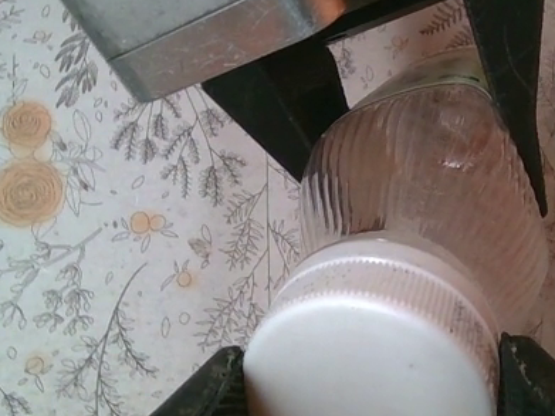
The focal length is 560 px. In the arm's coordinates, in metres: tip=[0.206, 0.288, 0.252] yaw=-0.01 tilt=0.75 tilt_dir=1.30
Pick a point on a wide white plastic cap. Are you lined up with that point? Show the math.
Wide white plastic cap: pixel (374, 398)
Going straight down, the gripper lands at: (371, 367)
Offset right in the image ≈ -0.003 m
Offset up in the image ≈ -0.003 m
Image right, in the arm's axes = (cos(yaw), sin(yaw)) = (cos(-0.01), sin(-0.01)) = (1.000, -0.010)
Image up, in the arm's axes = (-sin(yaw), cos(yaw)) = (0.010, 1.000)
Move = offset right × image right + offset up × image up = -0.003 × (1.000, -0.010) + (-0.003) × (0.010, 1.000) = (-0.003, -0.003) m
New position = tip + move = (0.206, 0.288) + (-0.003, -0.003) = (0.203, 0.285) m
Length of the move = √((-0.003)² + (-0.003)²) = 0.004 m
Lined up (within 0.02 m)? 0.004 < 0.02, so yes
